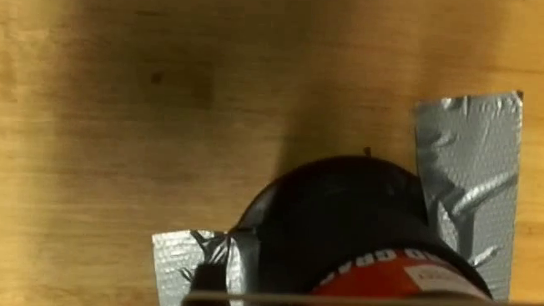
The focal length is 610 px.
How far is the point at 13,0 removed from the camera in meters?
0.23

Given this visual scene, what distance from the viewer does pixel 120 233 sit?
0.848 ft

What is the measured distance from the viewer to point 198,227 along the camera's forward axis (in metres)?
0.26

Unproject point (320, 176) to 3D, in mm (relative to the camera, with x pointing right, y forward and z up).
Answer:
(20, 255, -10)

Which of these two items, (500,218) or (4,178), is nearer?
(4,178)

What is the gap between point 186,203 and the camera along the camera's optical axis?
0.26m

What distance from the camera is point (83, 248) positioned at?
10.15 inches

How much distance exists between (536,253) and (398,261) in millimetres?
127

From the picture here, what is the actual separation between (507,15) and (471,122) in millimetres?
46

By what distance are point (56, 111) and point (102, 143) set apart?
0.02 m

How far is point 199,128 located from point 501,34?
0.13m

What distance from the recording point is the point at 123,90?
0.24m

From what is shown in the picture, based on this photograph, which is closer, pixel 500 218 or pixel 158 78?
pixel 158 78

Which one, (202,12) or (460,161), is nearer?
(202,12)

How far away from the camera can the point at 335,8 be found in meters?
0.25

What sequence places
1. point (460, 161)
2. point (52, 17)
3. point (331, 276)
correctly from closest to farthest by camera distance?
point (331, 276) → point (52, 17) → point (460, 161)

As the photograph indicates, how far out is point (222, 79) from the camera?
24.7cm

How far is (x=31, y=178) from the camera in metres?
0.25

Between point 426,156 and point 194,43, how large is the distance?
0.364 feet

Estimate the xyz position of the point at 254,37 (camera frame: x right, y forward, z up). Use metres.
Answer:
(-0.007, 0.245, 0.045)

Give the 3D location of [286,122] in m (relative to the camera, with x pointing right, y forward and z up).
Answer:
(0.006, 0.256, 0.013)

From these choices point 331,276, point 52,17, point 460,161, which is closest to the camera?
point 331,276

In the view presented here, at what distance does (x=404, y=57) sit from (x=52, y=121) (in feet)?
0.47
